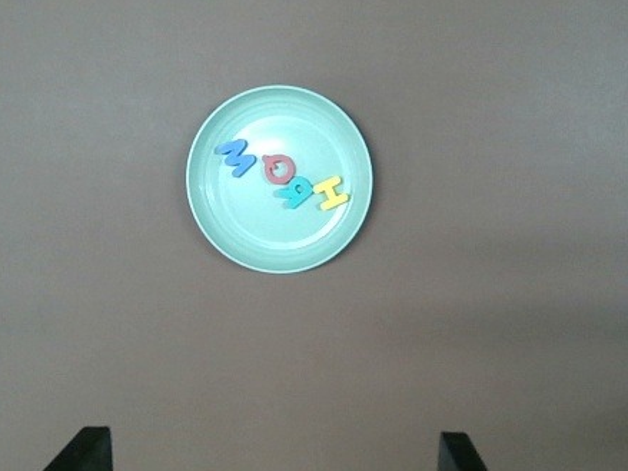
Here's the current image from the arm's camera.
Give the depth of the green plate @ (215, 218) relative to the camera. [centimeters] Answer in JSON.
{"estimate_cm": 61.4}
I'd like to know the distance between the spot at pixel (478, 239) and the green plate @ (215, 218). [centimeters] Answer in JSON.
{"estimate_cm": 29.3}
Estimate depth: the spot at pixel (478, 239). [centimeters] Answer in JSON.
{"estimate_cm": 61.6}
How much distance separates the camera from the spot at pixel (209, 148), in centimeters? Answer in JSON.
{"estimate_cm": 60.6}
